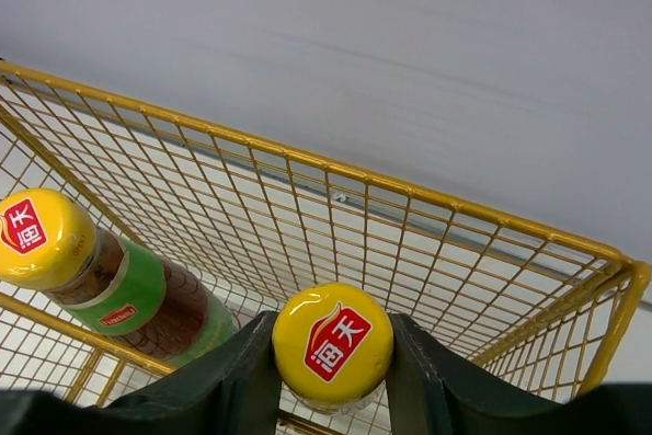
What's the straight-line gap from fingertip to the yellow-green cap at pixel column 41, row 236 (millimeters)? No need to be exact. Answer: 97 mm
